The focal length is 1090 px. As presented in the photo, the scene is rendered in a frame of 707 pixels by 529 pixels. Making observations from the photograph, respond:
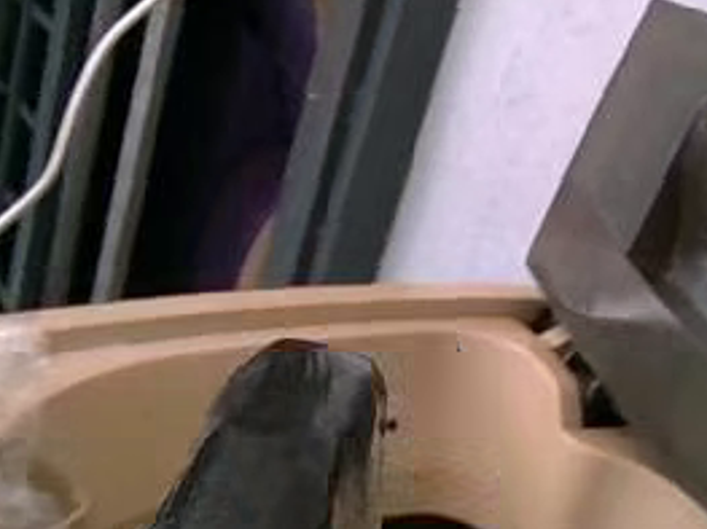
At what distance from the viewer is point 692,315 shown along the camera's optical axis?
0.409 meters

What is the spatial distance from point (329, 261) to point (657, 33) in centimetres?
47.3

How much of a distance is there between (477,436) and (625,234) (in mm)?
112

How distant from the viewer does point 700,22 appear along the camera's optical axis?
449mm

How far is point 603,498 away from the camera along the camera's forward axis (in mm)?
441

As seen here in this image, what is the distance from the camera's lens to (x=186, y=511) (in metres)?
0.071

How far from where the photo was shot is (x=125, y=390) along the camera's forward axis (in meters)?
0.404

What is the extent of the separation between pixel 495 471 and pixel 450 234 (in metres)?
0.391

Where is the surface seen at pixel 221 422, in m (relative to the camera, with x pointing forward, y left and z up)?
(0.081, 0.009, -0.012)

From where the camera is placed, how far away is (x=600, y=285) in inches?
17.60

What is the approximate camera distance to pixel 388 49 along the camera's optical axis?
2.772 feet

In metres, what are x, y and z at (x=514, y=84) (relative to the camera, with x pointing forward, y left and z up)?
(0.787, -0.117, 0.130)

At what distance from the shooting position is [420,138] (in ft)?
2.901

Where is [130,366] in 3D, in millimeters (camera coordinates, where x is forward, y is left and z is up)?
(409, 79, -37)

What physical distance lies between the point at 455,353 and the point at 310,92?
0.468 meters

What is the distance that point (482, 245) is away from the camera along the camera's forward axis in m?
0.818
